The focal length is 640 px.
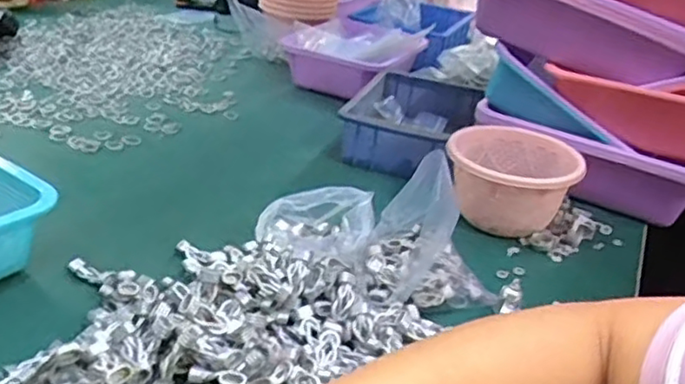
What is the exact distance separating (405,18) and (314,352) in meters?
0.963

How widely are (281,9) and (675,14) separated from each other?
86.9 cm

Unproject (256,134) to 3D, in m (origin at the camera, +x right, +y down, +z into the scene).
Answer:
(-0.118, -0.079, 0.901)

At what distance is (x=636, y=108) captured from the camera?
2.279ft

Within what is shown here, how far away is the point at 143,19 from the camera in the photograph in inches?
54.35

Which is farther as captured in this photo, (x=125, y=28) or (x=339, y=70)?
(x=125, y=28)

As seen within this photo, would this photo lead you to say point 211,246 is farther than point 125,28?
No

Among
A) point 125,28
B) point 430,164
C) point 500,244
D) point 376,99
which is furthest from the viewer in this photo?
point 125,28

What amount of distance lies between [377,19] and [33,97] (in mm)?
644

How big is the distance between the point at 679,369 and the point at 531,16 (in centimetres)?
55.7

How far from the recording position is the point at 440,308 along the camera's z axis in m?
0.575

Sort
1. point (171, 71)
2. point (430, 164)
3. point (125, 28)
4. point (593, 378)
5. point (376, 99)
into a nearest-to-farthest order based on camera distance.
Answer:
point (593, 378) → point (430, 164) → point (376, 99) → point (171, 71) → point (125, 28)

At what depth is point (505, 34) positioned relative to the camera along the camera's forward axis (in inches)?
30.48

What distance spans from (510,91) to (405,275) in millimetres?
373

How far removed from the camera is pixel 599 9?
2.197 feet

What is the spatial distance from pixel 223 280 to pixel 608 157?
0.485 m

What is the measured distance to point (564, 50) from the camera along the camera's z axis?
0.726m

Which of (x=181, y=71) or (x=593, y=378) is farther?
(x=181, y=71)

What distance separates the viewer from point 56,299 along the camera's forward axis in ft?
1.807

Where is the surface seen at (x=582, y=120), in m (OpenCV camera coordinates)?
(0.283, -0.084, 0.747)

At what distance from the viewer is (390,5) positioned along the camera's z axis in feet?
4.237

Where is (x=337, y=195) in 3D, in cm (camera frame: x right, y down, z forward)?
(-0.5, 0.3, 61.8)

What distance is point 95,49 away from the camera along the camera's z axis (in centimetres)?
114.2
